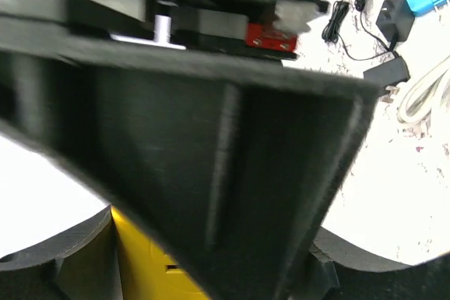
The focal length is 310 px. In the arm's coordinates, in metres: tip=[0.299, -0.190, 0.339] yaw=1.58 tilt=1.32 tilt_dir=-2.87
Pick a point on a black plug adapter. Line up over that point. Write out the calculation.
Black plug adapter: pixel (396, 17)
Going straight down, the gripper lands at: (403, 241)
Gap right in the picture ≈ 0.056 m, after correcting for the viewing angle (in raw pixels, the point is left of the landing spot)
Gap up in the picture ≈ 0.263 m
Picture right, in the arm's axes = (cos(yaw), sin(yaw)) = (cos(1.58), sin(1.58)) = (-0.009, 1.000)
Picture up, in the arm's axes = (-sin(yaw), cos(yaw)) = (-1.000, -0.009)
Move = gap right × picture right + gap up × picture up = 0.056 × (-0.009, 1.000) + 0.263 × (-1.000, -0.009) = (-0.264, 0.054) m
New position = tip + move = (0.299, -0.190) + (-0.264, 0.054) = (0.035, -0.136) m
Distance to move = √((-0.264)² + 0.054²) = 0.269 m
Lined up to begin with (within 0.02 m)? 0.269 ≥ 0.02, so no
